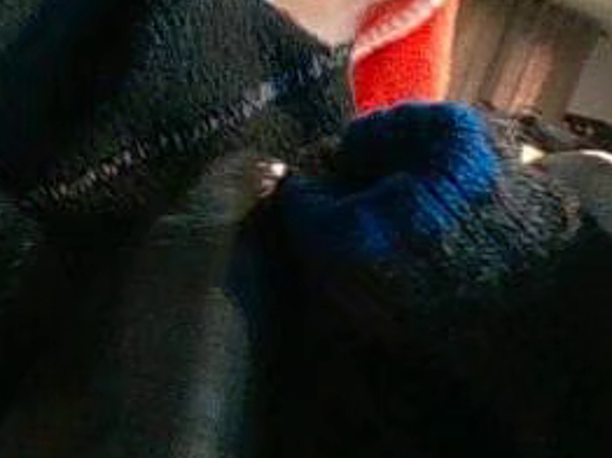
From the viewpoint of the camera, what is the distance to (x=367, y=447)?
86mm

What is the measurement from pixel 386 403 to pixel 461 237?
1.9cm

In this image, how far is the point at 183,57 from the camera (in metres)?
0.104

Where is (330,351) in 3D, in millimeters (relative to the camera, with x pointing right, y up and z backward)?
(2, -10, -82)

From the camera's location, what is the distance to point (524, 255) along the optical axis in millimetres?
72

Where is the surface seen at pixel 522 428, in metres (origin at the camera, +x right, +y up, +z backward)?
(0.018, -0.016, -0.080)

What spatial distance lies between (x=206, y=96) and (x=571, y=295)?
1.89 inches

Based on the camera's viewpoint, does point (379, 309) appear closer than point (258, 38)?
Yes

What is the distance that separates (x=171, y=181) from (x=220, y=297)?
0.030m

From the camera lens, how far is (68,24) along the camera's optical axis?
10.2 centimetres

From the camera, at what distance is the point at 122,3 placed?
10.3cm

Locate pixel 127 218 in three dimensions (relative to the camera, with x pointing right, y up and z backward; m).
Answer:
(-0.018, 0.001, -0.098)

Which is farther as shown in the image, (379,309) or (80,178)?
(80,178)

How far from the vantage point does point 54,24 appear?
0.333 ft

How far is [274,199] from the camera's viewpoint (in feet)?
0.285

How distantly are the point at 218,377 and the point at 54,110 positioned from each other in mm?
45

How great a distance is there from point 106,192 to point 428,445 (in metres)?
0.040

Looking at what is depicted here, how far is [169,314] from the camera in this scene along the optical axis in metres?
0.070

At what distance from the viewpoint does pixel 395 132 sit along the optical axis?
3.33 inches

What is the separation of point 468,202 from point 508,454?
0.081 feet
